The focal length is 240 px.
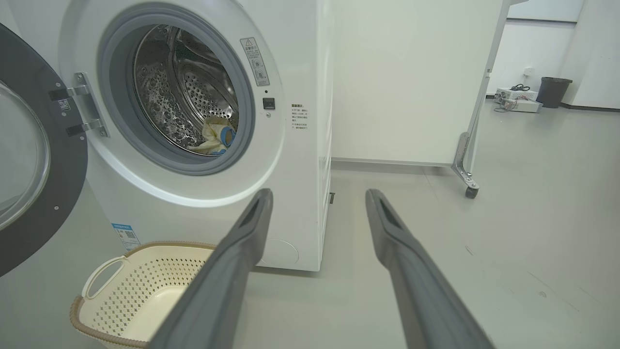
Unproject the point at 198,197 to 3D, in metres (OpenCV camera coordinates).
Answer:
(-0.263, 0.009, 0.559)

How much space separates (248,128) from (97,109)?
1.104 feet

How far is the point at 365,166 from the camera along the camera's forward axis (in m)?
1.28

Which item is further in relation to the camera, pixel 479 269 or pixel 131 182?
pixel 479 269

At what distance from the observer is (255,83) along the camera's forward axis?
422 millimetres

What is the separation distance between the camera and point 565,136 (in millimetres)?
1671

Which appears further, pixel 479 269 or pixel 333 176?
pixel 333 176

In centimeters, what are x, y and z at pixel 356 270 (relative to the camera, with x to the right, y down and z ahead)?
(13.3, 22.0, 67.6)

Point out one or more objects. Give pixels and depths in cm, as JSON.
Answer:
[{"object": "dark bin", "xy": [552, 92], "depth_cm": 255.4}]

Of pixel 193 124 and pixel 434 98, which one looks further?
pixel 434 98

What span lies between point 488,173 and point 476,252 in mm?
662

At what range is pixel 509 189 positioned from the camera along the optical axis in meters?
1.03

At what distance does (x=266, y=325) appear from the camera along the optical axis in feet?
1.78

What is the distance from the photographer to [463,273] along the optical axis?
65.4cm

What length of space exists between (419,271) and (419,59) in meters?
1.06

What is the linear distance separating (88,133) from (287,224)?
1.578 ft

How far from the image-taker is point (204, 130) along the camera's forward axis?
720 mm

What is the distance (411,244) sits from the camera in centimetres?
8.0
